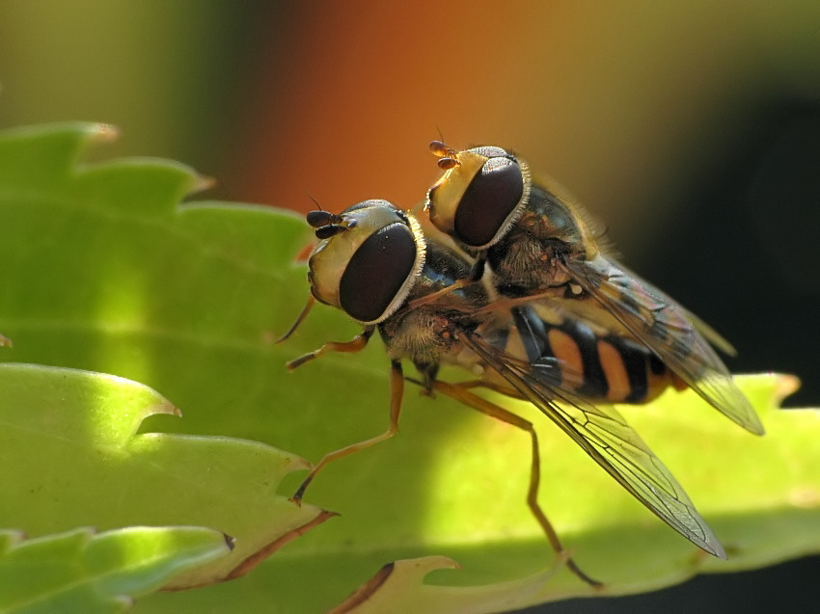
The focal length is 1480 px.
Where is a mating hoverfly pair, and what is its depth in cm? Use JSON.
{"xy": [518, 319], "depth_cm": 3.4}
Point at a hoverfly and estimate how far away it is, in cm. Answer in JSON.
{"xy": [486, 347], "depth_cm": 3.2}
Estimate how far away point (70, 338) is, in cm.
2.7
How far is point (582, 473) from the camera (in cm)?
3.0
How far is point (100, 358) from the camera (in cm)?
2.7
